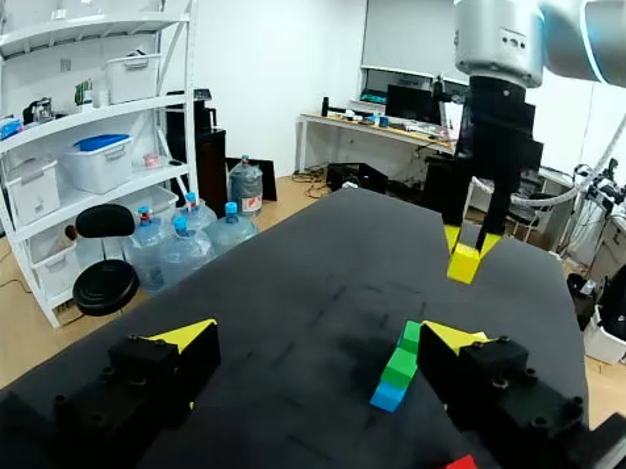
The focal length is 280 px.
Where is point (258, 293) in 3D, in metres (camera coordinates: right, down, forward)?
(-0.083, 0.090, 0.411)

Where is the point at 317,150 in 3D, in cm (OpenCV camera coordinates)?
(5.2, -97.3, 310.4)

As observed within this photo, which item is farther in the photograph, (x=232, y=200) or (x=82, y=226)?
(x=232, y=200)

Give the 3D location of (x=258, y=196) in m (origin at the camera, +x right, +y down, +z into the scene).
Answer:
(-0.422, -0.293, 2.096)

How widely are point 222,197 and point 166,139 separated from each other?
1.954ft

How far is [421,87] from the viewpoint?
2543mm

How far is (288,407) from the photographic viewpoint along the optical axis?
0.26 m

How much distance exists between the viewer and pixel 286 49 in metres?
2.10

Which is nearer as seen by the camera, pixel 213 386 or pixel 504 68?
pixel 504 68

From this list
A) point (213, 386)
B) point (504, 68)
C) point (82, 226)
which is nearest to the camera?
point (504, 68)

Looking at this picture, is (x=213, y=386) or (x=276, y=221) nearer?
(x=213, y=386)

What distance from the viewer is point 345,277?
1.510 ft

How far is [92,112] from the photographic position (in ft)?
2.84

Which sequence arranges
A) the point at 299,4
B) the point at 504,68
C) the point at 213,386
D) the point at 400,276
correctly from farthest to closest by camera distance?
the point at 299,4 → the point at 400,276 → the point at 213,386 → the point at 504,68

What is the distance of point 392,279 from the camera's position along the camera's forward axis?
18.28 inches

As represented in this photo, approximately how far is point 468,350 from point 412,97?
112.31 inches

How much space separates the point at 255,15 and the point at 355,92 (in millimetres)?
1612

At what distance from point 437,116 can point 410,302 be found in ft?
8.36

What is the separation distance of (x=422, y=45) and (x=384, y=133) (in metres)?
1.23

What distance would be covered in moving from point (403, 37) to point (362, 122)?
1.22 m

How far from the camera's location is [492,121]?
188 mm

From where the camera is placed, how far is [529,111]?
17.7 cm

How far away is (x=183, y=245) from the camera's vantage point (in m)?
1.11
